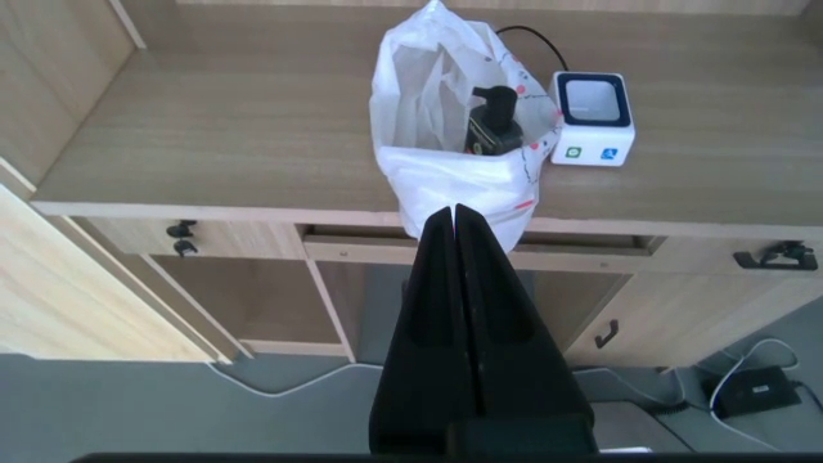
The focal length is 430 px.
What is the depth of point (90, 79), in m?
0.65
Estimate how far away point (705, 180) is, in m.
0.57
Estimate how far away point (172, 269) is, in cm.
79.5
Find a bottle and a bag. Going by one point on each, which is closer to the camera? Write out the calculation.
Bottle: at (495, 133), depth ≈ 47.6 cm
Bag: at (444, 57), depth ≈ 66.0 cm
Depths: 47.6 < 66.0
Closer: bottle
